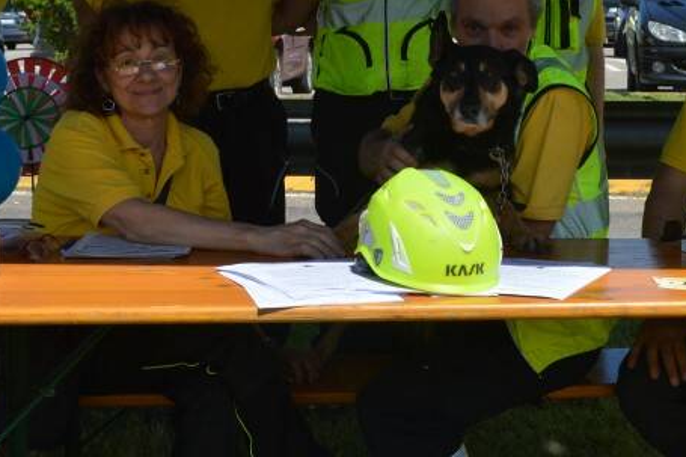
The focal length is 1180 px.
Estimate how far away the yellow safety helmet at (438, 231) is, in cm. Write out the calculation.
Edges: (356, 242), (502, 242)
Real span ≈ 28.0 cm
Span in the image = 502 − 356 = 146 px
Distance from the camera = focal length × real span / span in the image = 1180 × 28.0 / 146 = 226.3 cm
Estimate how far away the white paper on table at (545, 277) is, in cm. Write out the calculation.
Edges: (500, 266), (606, 274)
Real span ≈ 21.9 cm
Span in the image = √((606 − 500)² + (274 − 266)²) = 106 px
Distance from the camera = focal length × real span / span in the image = 1180 × 21.9 / 106 = 243.8 cm
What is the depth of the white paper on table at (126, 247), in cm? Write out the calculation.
Edges: (65, 248), (190, 249)
Real span ≈ 28.8 cm
Span in the image = √((190 − 65)² + (249 − 248)²) = 125 px
Distance from the camera = focal length × real span / span in the image = 1180 × 28.8 / 125 = 271.9 cm
